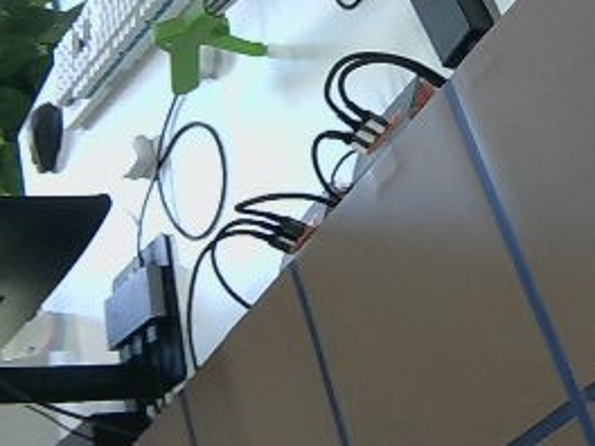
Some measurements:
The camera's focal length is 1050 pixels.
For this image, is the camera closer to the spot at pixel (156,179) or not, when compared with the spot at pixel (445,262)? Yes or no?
no

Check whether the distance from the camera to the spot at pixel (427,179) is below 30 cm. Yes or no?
no

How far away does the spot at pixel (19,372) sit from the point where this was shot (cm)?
120.1 cm

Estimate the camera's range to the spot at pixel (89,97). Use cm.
147.3 cm

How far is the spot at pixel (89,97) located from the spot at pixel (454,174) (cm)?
87.6 cm

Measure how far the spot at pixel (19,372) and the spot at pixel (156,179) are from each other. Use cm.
26.6 cm

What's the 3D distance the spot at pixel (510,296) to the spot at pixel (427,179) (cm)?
11.5 cm

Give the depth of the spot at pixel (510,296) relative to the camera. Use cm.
64.7 cm

